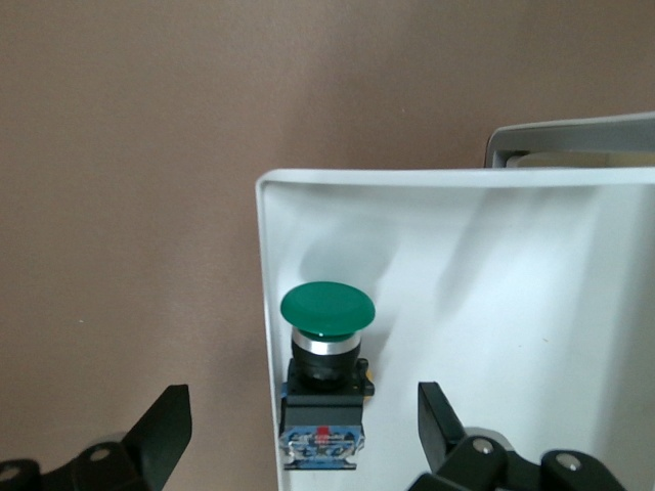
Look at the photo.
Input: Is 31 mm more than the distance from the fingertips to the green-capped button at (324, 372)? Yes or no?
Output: yes
